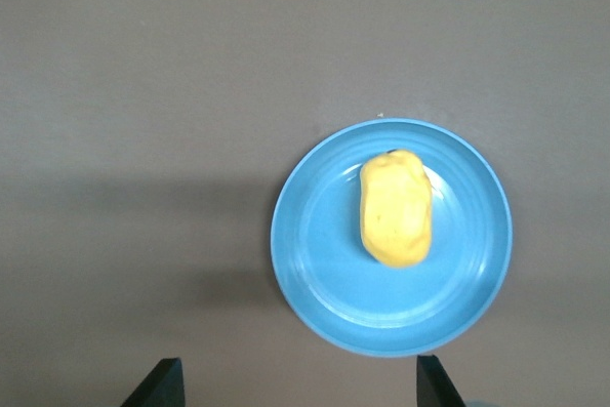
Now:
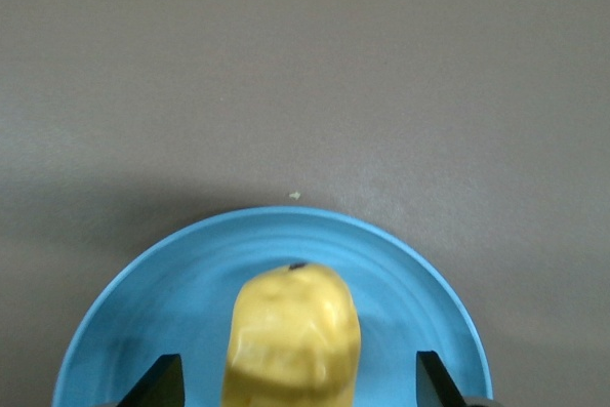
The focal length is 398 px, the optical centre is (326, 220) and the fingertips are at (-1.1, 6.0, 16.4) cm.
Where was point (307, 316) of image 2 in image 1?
[404, 172]
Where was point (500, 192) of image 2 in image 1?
[506, 96]
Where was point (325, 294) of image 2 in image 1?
[411, 160]
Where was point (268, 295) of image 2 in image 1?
[381, 164]
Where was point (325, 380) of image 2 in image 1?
[416, 204]
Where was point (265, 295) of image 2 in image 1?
[379, 165]
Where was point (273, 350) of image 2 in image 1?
[388, 190]
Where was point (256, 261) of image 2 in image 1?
[363, 156]
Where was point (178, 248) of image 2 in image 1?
[322, 151]
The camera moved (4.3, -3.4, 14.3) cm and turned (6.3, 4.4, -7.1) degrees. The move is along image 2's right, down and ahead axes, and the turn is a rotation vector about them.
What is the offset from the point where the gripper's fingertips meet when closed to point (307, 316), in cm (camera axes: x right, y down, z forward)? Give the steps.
Match in image 1: (404, 172)
Lens distortion: small
Without the rotation = (404, 172) rotated by (-6.3, -4.4, 7.1) degrees = (375, 224)
Shift in y = 224 - 316 = -92 px
Pixels from centre = 224 - 220 = 4 px
Depth = (focal length * move down - pixels from centre * move ahead) / shift = (398 * (-3.4) - 4 * 14.3) / (-92) = (-1353.2 - 57.2) / (-92) = -1410.4 / (-92) = 15.3 cm
Right of the camera = (x - centre x) * depth / focal length = (307 - 326) * 15.3 / 398 = -0.7 cm
Down from the camera = (y - centre y) * depth / focal length = (316 - 220) * 15.3 / 398 = 3.7 cm
Offset = (right, down, depth) - fingertips = (-0.7, 3.7, 15.3) - (-1.1, 6.0, 16.4) = (0.4, -2.3, -1.1) cm
Between the fingers? no
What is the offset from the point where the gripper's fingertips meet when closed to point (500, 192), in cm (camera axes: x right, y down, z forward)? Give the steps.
Match in image 1: (506, 96)
Lens distortion: small
Without the rotation = (506, 96) rotated by (-6.3, -4.4, 7.1) degrees = (477, 165)
Shift in y = 165 - 192 = -27 px
Pixels from centre = 165 - 220 = -55 px
Depth = (focal length * move down - pixels from centre * move ahead) / shift = (398 * (-3.4) - (-55) * 14.3) / (-27) = (-1353.2 - (-786.5)) / (-27) = -566.7 / (-27) = 21.0 cm
Right of the camera = (x - centre x) * depth / focal length = (500 - 326) * 21.0 / 398 = 9.2 cm
Down from the camera = (y - centre y) * depth / focal length = (192 - 220) * 21.0 / 398 = -1.5 cm
Offset = (right, down, depth) - fingertips = (9.2, -1.5, 21.0) - (-1.1, 6.0, 16.4) = (10.3, -7.5, 4.6) cm
Between the fingers? no
